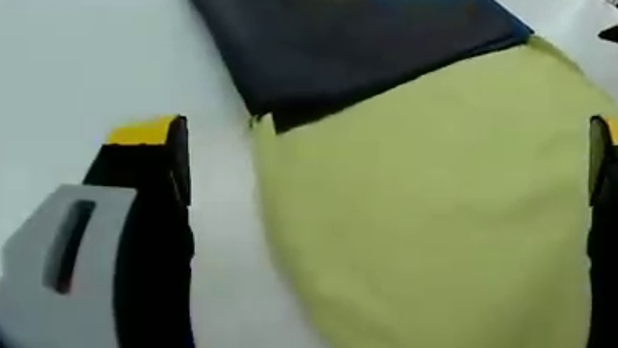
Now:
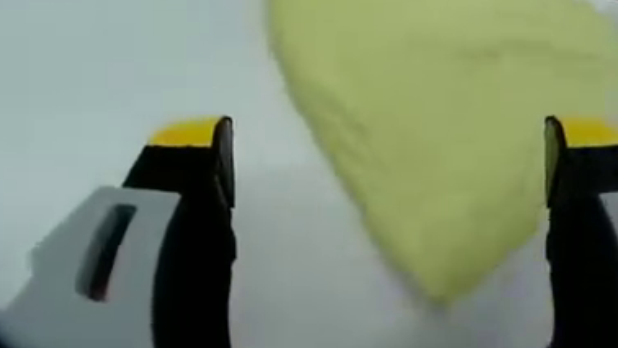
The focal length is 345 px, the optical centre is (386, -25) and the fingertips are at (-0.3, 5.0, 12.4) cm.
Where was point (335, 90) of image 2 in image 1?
[348, 301]
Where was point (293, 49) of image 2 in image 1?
[295, 252]
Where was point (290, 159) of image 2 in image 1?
out of view
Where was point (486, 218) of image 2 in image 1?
out of view
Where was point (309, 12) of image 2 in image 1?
[311, 194]
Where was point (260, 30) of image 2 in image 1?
[253, 219]
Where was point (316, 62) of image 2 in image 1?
[323, 270]
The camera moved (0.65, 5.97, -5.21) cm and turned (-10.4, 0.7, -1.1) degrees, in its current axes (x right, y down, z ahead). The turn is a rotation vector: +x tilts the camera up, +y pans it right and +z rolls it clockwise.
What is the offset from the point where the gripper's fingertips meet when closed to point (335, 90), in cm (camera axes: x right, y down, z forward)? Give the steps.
In image 1: (348, 301)
Lens distortion: too large to triangulate
Estimated depth ≈ 17.7 cm
Right of the camera ≈ -2.7 cm
Down from the camera ≈ 6.2 cm
From the fingertips = (right, down, depth) − fingertips = (-2.7, 6.2, 17.7) − (-0.3, 5.0, 12.4) = (-2.4, 1.2, 5.3) cm
Between the fingers? no
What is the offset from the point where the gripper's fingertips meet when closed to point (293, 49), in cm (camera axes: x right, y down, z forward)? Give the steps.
In image 1: (295, 252)
Lens distortion: too large to triangulate
Estimated depth ≈ 18.8 cm
Right of the camera ≈ -5.3 cm
Down from the camera ≈ 4.2 cm
From the fingertips = (right, down, depth) − fingertips = (-5.3, 4.2, 18.8) − (-0.3, 5.0, 12.4) = (-5.0, -0.8, 6.4) cm
Between the fingers? no
